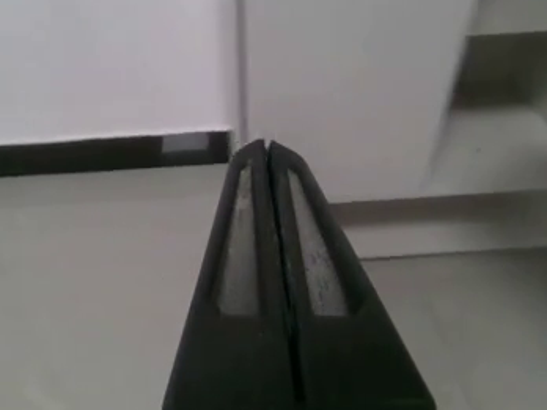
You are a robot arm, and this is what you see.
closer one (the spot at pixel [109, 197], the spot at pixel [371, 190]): the spot at pixel [371, 190]
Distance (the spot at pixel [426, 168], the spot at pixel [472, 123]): 18.5 cm
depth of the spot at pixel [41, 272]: 72.7 cm
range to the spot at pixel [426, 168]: 65.4 cm
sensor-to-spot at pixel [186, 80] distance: 78.4 cm
